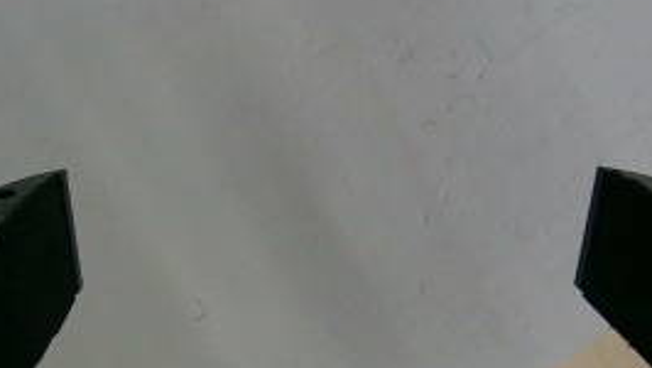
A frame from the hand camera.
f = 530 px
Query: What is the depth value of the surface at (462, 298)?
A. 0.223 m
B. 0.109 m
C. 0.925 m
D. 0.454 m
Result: A
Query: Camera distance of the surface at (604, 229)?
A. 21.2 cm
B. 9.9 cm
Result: B
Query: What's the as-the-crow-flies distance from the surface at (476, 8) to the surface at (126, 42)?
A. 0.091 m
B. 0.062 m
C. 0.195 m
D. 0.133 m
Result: D
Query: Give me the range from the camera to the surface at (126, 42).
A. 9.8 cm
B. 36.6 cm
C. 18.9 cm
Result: C
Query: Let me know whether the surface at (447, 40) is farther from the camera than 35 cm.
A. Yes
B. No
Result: B
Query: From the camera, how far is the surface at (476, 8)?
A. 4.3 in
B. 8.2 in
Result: B
